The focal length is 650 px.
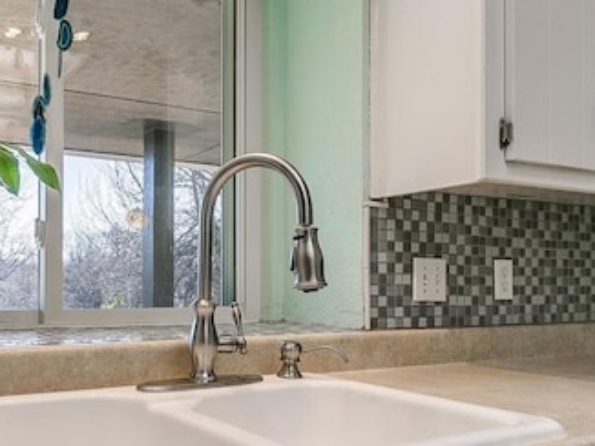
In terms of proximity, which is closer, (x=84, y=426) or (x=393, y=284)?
(x=84, y=426)

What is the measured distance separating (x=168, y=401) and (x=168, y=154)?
0.81 m

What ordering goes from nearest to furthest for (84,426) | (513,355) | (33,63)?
1. (84,426)
2. (33,63)
3. (513,355)

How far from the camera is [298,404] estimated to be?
1216 mm

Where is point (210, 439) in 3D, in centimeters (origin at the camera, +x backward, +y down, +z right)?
(-88, 30, -12)

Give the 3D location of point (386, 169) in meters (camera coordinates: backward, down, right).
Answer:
(-1.56, -0.12, 0.19)

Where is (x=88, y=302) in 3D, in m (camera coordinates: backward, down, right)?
(-1.49, 0.19, -0.49)

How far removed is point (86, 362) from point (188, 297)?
0.56 metres

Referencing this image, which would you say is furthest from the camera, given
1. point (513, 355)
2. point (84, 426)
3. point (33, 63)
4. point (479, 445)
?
point (513, 355)

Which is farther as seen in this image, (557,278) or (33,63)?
(557,278)

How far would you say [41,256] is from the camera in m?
1.43

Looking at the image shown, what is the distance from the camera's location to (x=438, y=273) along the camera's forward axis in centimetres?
165

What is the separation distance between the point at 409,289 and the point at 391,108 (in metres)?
0.42

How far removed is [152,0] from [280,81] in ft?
1.31

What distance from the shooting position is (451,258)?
5.54 ft

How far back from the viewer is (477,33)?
4.53ft

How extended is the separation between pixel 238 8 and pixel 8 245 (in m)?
0.90

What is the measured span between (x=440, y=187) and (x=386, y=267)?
0.74 feet

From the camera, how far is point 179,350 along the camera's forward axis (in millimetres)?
1210

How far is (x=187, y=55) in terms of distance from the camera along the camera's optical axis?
1.75 metres

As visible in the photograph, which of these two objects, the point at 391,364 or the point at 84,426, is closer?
the point at 84,426

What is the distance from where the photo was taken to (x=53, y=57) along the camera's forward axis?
58.3 inches

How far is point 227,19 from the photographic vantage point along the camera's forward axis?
1.83 m
